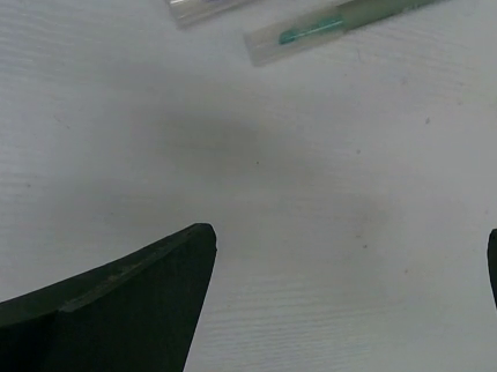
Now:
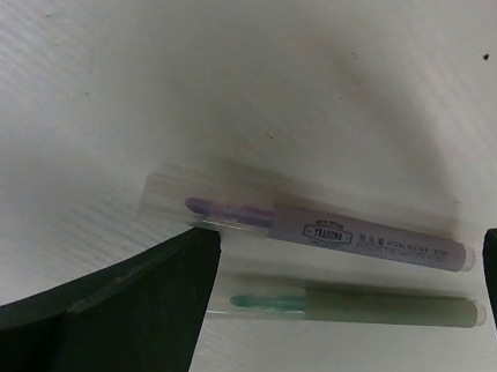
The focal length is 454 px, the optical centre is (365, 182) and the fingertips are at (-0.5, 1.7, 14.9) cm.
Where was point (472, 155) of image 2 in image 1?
out of view
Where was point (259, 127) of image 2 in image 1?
out of view
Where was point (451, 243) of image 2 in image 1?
out of view
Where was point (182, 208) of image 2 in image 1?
[204, 3]
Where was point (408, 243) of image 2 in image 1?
out of view
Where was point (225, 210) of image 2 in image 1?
out of view
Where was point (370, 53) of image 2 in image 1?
out of view
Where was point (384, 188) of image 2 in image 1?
out of view
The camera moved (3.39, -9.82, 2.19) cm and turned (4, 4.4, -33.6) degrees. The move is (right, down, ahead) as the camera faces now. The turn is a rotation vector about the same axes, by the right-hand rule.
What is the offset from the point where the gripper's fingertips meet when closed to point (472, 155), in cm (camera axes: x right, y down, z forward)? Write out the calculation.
In image 1: out of view, so can't triangulate
Depth by eye ≈ 15.7 cm
Right of the camera = (x − centre x) × depth ÷ focal length = (472 − 365) × 15.7 ÷ 454 = 3.7 cm
Down from the camera = (y − centre y) × depth ÷ focal length = (155 − 182) × 15.7 ÷ 454 = -0.9 cm
Offset = (right, down, depth) − fingertips = (3.7, -0.9, 15.7) − (-0.5, 1.7, 14.9) = (4.2, -2.6, 0.8) cm
Is that point where the fingertips would close? no
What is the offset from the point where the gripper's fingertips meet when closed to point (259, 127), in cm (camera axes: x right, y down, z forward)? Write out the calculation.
In image 1: out of view, so can't triangulate
Depth by eye ≈ 13.3 cm
Right of the camera = (x − centre x) × depth ÷ focal length = (259 − 365) × 13.3 ÷ 454 = -3.1 cm
Down from the camera = (y − centre y) × depth ÷ focal length = (127 − 182) × 13.3 ÷ 454 = -1.6 cm
Offset = (right, down, depth) − fingertips = (-3.1, -1.6, 13.3) − (-0.5, 1.7, 14.9) = (-2.6, -3.3, -1.6) cm
Is that point where the fingertips would close? no
